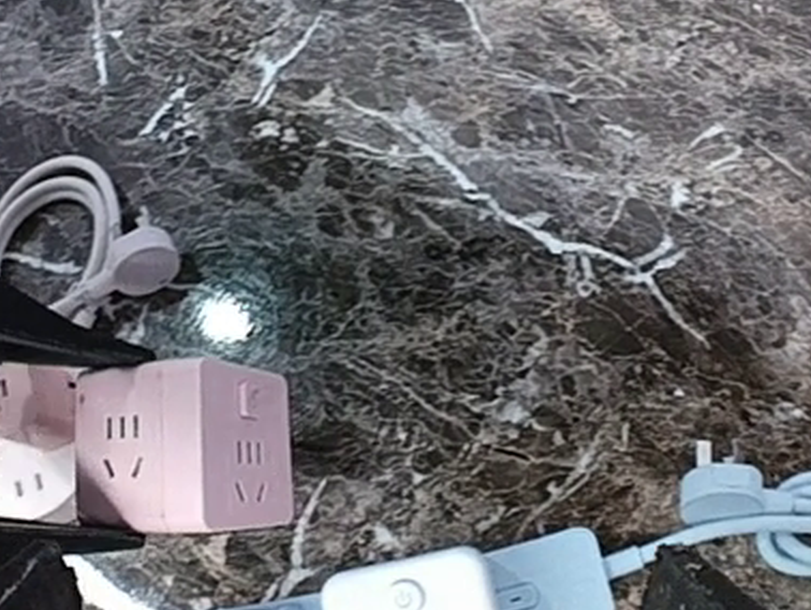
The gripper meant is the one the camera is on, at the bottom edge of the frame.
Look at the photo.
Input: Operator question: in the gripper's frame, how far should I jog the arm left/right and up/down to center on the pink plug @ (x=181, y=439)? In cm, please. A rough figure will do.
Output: It's 6 cm left and 8 cm down.
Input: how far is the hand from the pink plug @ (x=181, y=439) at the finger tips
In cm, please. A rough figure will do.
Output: Around 15 cm, I'd say.
